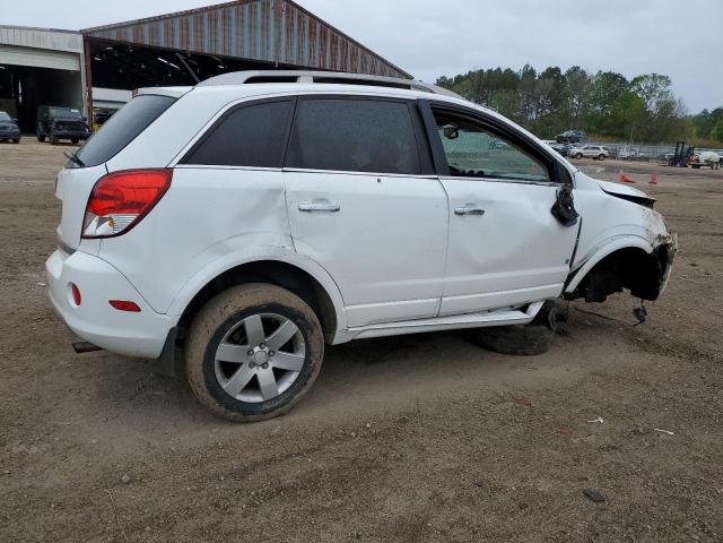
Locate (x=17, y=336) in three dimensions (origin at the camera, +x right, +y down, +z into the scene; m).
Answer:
(-2.60, 0.49, 4.36)

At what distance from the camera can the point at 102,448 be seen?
3.02 metres

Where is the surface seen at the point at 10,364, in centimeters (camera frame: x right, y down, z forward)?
(-237, 63, 389)

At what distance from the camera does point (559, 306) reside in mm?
4613

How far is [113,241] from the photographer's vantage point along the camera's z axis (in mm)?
2863

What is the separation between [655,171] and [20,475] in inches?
1558

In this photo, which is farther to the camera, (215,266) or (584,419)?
(584,419)

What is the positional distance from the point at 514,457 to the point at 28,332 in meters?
3.70

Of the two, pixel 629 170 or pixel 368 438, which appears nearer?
pixel 368 438

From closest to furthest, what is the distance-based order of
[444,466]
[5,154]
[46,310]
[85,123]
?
[444,466] < [46,310] < [5,154] < [85,123]

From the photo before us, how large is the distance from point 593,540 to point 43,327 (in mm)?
4138

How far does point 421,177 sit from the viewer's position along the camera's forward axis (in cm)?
357

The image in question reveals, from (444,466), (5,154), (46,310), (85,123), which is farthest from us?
(85,123)

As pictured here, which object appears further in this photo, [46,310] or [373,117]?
[46,310]

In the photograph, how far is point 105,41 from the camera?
30.1 meters

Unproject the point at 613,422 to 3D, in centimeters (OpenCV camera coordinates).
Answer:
(153, 92, 350)

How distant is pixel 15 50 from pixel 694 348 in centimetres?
3713

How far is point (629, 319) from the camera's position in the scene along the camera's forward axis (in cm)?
552

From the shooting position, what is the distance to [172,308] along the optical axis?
9.65 ft

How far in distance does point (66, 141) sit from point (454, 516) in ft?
108

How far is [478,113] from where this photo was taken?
3.96 m

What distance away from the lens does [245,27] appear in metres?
29.6

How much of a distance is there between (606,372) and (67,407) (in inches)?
144
